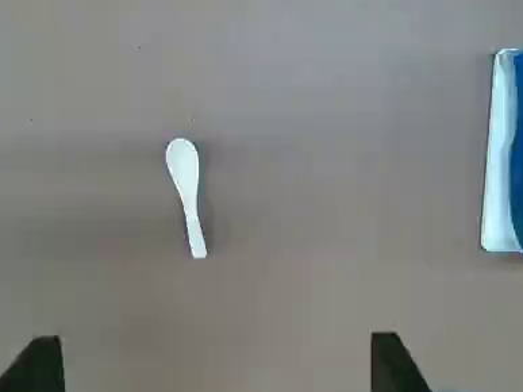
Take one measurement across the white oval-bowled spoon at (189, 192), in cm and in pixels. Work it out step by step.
Real size ≈ 14.5 cm
Endpoints: (178, 138), (202, 257)
Apparent size = √((202 - 178)² + (257 - 138)²) = 121 px
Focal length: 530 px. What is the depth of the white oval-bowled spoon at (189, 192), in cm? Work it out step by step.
Distance = focal length × real size / apparent size = 530 × 14.5 / 121 = 63.5 cm
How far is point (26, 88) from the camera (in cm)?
60.8
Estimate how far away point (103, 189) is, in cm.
62.2
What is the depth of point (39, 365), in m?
0.131
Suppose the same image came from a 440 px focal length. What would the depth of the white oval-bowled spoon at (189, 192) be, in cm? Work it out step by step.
Distance = focal length × real size / apparent size = 440 × 14.5 / 121 = 52.7 cm
